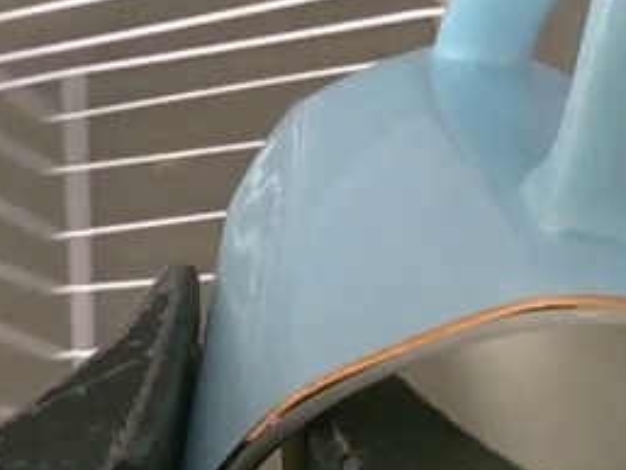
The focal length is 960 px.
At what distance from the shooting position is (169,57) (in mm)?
488

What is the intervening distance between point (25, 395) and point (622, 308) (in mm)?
454

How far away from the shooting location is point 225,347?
10.4 centimetres

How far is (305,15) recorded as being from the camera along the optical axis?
46.9 centimetres

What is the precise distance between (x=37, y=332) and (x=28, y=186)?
0.256 feet

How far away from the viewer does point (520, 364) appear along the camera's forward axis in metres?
0.142

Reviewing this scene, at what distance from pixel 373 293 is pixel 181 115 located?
0.405m

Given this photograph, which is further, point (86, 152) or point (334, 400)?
point (86, 152)

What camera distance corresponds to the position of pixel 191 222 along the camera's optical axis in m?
0.476

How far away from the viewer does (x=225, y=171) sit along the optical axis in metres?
0.474

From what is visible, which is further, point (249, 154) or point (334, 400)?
point (249, 154)

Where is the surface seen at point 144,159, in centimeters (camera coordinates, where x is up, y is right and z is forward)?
(3.9, -8.7, 48.6)

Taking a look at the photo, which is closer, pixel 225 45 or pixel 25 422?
pixel 25 422

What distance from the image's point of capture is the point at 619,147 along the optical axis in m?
0.088

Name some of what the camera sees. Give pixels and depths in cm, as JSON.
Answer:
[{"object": "blue cup", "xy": [461, 222], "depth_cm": 9.5}]

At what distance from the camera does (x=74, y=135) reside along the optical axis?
0.499 metres

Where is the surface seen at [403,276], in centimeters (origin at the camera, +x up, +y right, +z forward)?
(-0.4, 0.8, 9.1)
